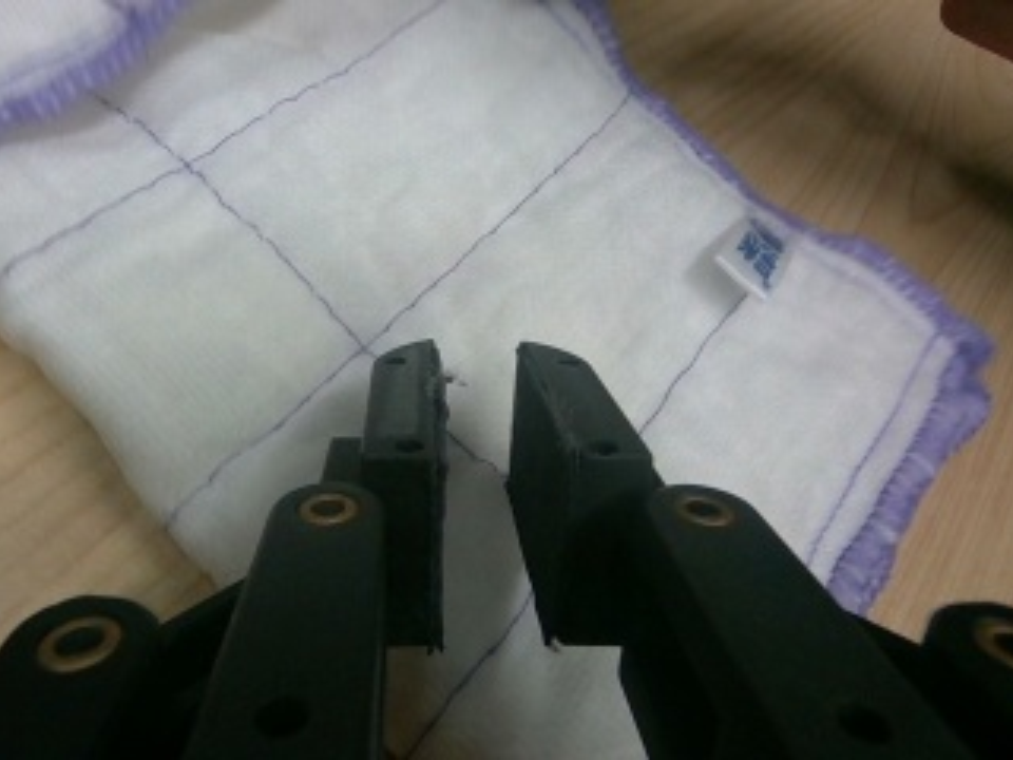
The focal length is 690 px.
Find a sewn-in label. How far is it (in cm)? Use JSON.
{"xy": [748, 248], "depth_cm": 15.8}
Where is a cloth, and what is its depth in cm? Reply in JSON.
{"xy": [371, 175], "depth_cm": 14.6}
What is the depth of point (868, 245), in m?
0.171
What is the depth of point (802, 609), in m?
0.056
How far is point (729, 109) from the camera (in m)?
0.188
